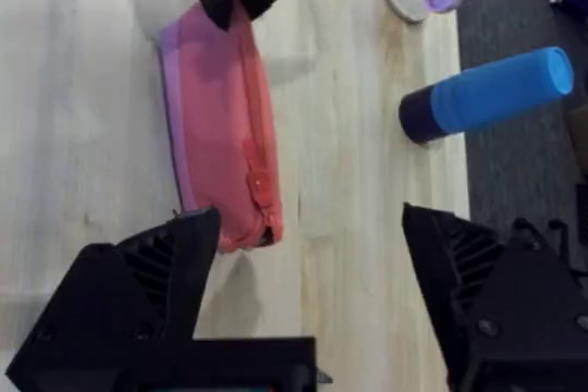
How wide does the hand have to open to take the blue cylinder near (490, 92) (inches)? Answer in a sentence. The breadth of the blue cylinder near (490, 92) is about 2.7 inches.
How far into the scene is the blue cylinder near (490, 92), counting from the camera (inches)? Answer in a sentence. The blue cylinder near (490, 92) has a depth from the camera of 17.9 inches.
